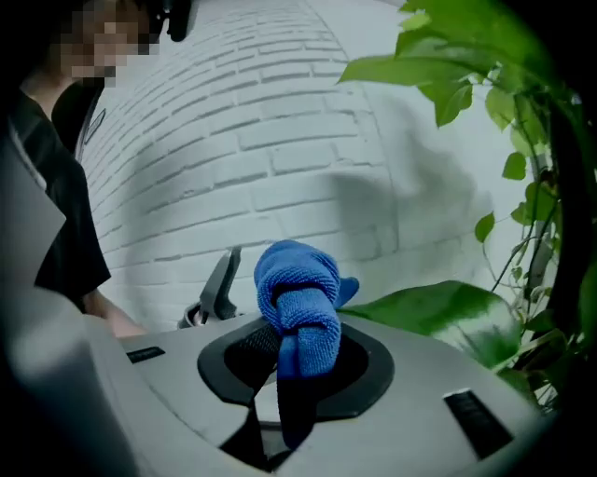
Estimate depth: the blue microfibre cloth. If something is missing from the image, reply 'absent'. 7.0 cm
